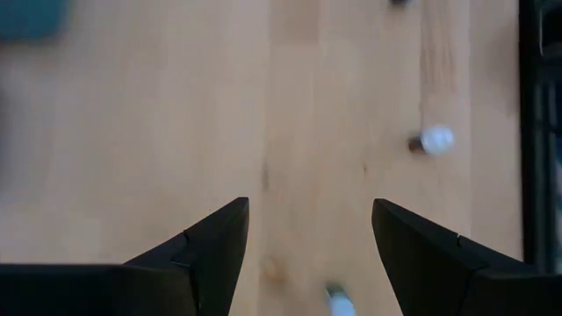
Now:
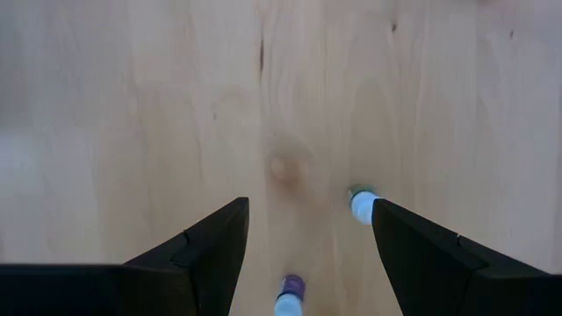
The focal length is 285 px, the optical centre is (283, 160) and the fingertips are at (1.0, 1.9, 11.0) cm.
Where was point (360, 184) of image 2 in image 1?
[334, 282]
